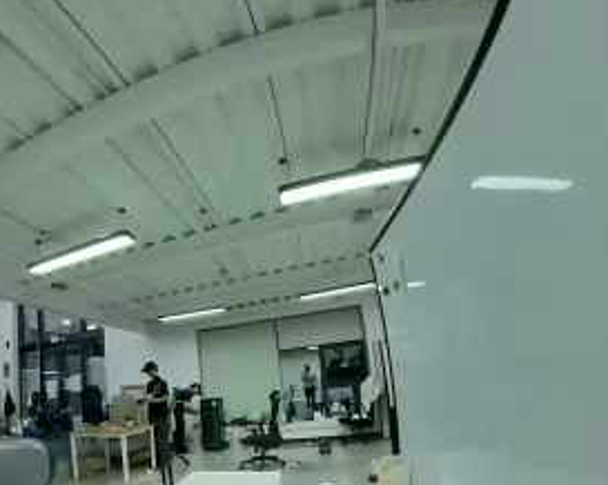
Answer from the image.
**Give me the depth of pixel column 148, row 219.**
Around 3.122 m.

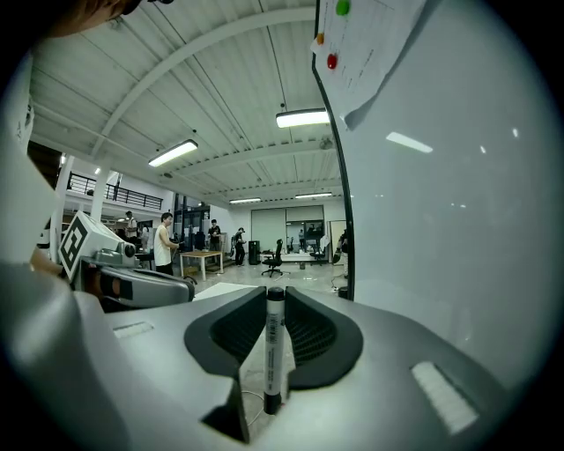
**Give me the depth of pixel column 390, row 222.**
Around 0.108 m.

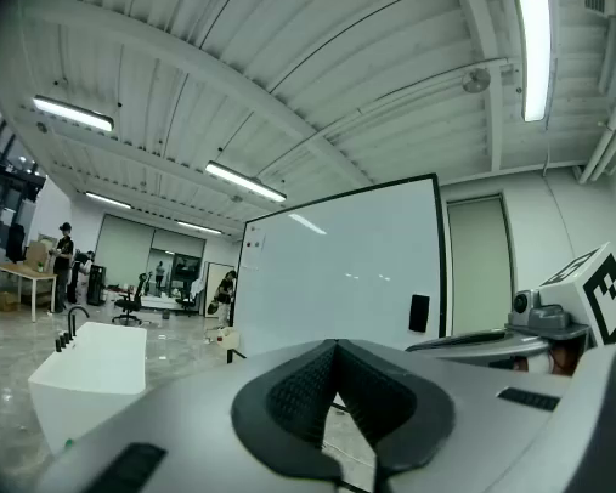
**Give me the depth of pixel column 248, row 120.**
Around 1.817 m.

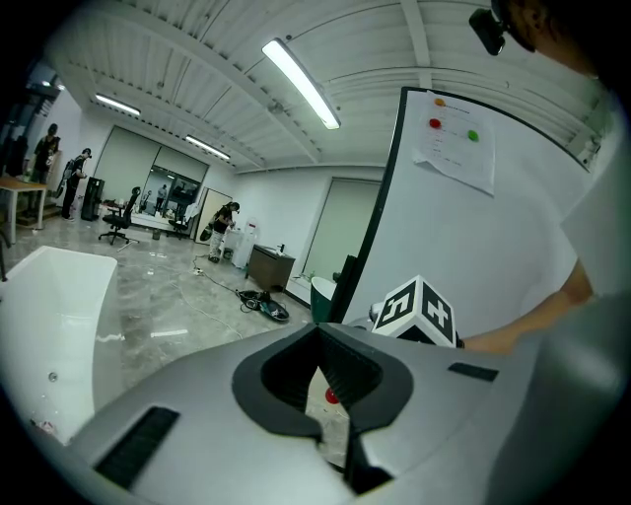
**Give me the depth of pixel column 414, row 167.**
Around 0.278 m.

